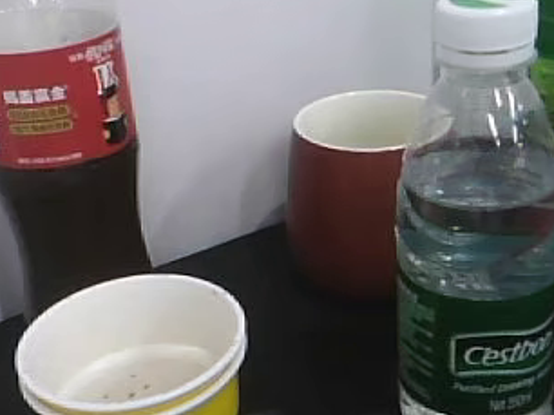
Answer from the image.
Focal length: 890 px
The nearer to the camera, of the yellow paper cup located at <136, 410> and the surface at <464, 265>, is the yellow paper cup located at <136, 410>.
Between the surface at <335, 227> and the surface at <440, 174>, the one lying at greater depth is the surface at <335, 227>.
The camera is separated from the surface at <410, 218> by 29.1 cm.
